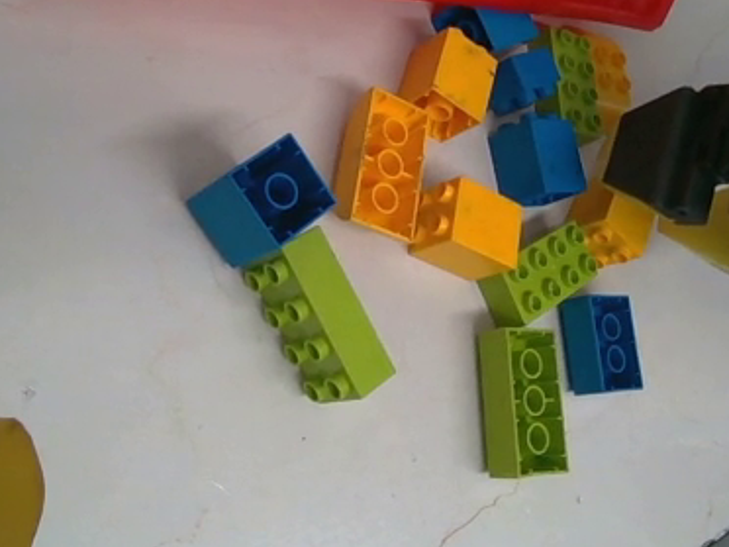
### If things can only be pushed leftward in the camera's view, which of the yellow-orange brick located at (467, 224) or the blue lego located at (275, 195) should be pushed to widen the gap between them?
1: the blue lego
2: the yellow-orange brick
1

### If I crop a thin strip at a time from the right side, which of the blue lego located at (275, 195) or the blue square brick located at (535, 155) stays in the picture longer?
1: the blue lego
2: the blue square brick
1

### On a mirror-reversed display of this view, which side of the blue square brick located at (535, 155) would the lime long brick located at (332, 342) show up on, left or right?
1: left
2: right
2

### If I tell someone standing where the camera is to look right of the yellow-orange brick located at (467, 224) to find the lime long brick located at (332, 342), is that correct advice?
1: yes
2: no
2

